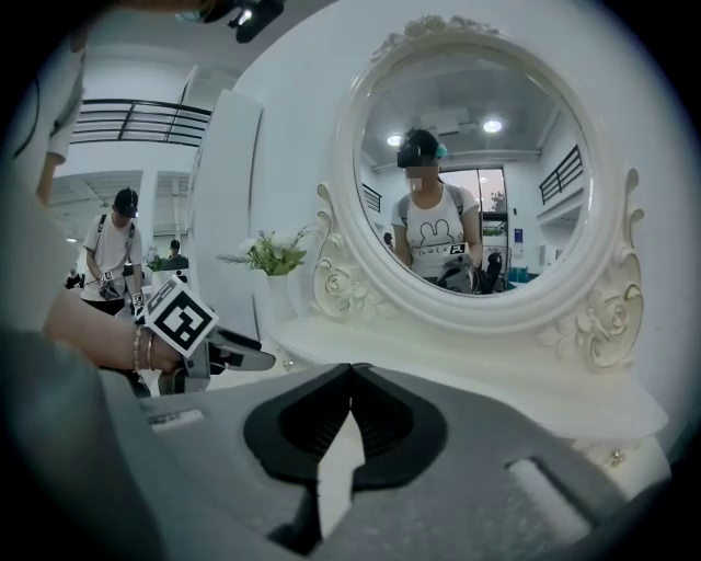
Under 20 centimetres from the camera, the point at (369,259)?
nope
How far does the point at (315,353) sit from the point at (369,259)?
Approximately 189 millimetres.
